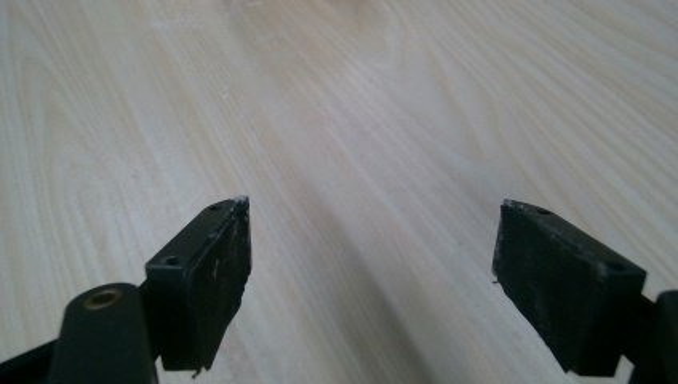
Q1. Which is nearer to us in this shot, the spot at (226, 296) or the spot at (42, 103)?
(A) the spot at (226, 296)
(B) the spot at (42, 103)
A1. A

Q2. How far away does the spot at (373, 52) sit from the point where this was shot?
(A) 8.3 cm
(B) 18.5 cm
(C) 12.4 cm
A2. B

Q3. Give me the depth of the spot at (285, 136).
(A) 17.1 cm
(B) 8.9 cm
(C) 32.9 cm
(D) 63.2 cm
A3. A

Q4. Find which of the spot at (470, 292) and the spot at (542, 130) lies farther from the camera.
(A) the spot at (470, 292)
(B) the spot at (542, 130)
A4. B

Q5. Guess how far the spot at (648, 93) is from the lens.
(A) 17.1 cm
(B) 33.6 cm
A5. A

Q6. Distance between the spot at (470, 292) and the spot at (42, 103) please
(A) 23.8 cm
(B) 13.9 cm
A6. A

